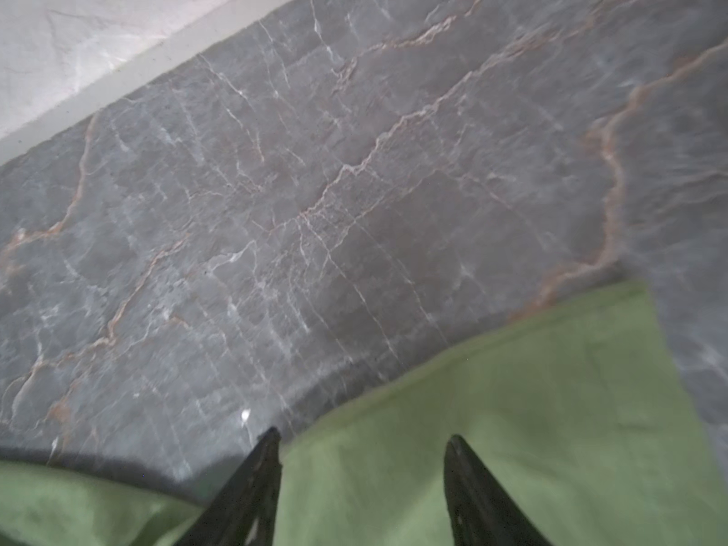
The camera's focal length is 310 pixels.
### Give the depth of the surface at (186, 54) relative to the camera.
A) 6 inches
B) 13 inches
A

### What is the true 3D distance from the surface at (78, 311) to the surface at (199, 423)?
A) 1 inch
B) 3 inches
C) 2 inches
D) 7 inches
B

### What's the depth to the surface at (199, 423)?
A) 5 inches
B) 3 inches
A

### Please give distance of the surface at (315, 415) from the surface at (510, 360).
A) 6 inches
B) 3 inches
B

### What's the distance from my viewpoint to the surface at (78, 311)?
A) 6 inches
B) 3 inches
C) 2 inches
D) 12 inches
A

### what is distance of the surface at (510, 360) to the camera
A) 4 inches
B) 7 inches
A

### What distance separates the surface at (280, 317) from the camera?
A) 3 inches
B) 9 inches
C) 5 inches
C

